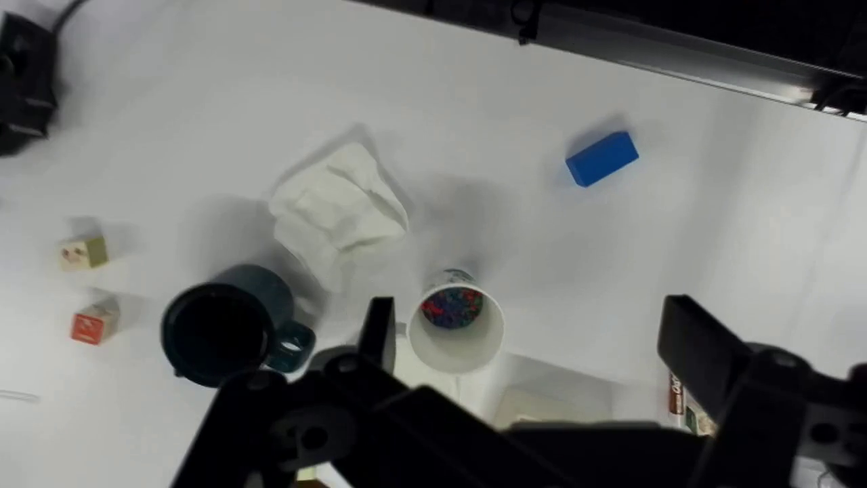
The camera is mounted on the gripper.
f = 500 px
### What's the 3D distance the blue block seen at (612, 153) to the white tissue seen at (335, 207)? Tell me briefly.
Somewhere around 29.2 cm.

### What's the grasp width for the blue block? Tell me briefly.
Somewhere near 3.4 cm.

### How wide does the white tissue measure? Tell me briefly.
Best guess: 12.7 cm.

